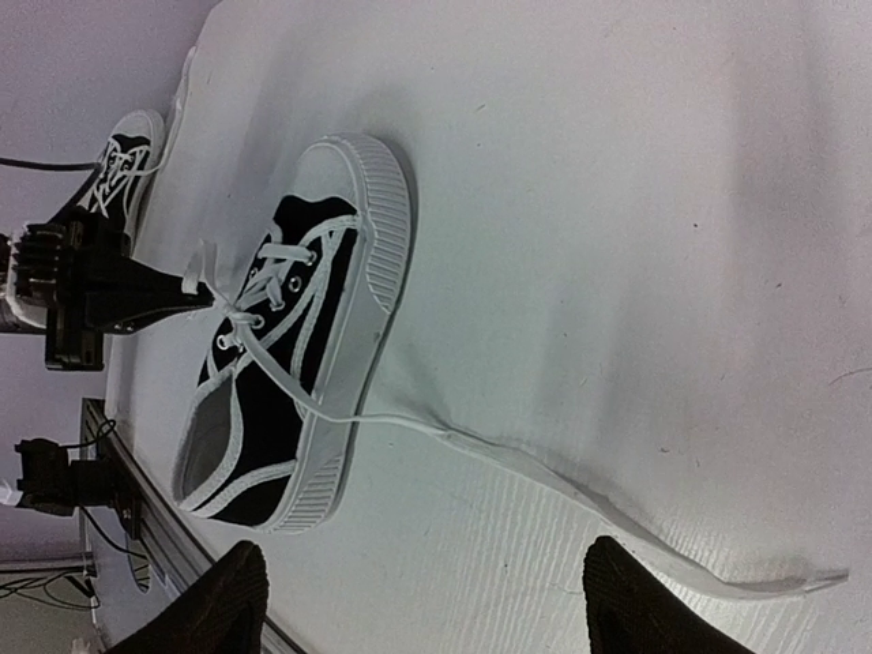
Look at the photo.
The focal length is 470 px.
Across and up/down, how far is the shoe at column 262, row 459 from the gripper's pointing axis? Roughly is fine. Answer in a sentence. The gripper should go 3 in left and 3 in down.
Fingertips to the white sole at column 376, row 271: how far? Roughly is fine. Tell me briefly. Close to 7 in.
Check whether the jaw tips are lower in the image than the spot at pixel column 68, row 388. Yes.
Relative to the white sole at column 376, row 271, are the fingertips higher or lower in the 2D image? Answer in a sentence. In the 2D image, the fingertips appear lower than the white sole at column 376, row 271.
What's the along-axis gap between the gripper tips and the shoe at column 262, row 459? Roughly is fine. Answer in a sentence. The shoe at column 262, row 459 is 4 in ahead.
